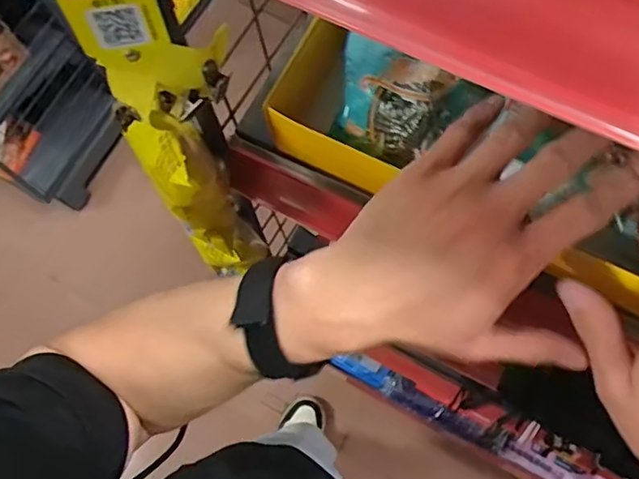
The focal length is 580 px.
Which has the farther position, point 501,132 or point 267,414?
point 267,414

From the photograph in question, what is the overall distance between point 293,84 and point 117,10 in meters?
0.127

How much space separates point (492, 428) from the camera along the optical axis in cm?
118.7

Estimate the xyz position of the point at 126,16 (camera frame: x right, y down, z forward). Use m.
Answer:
(-0.091, -0.105, 0.284)

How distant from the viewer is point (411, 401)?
1.207m

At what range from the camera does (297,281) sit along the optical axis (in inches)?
11.78

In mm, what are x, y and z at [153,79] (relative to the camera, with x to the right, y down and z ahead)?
(-89, -86, 321)

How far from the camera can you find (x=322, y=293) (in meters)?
0.288

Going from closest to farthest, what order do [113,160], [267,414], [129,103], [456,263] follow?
[456,263] → [129,103] → [267,414] → [113,160]

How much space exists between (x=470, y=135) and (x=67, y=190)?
1.415m

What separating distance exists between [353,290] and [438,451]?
120.6 cm

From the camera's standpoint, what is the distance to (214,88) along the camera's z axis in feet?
1.119

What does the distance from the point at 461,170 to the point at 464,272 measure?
54 millimetres

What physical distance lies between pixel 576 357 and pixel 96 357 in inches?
11.16

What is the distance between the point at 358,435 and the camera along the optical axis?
53.54 inches

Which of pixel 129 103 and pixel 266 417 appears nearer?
pixel 129 103

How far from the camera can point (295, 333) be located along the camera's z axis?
298 millimetres

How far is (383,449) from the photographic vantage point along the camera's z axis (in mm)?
1364

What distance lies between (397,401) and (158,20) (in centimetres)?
107.4

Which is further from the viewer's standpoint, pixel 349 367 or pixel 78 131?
pixel 78 131

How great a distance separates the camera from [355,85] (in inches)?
14.84

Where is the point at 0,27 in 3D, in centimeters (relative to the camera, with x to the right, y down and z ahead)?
(-56.2, -37.2, 106.3)

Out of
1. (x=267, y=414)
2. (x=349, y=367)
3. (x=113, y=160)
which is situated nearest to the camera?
(x=349, y=367)
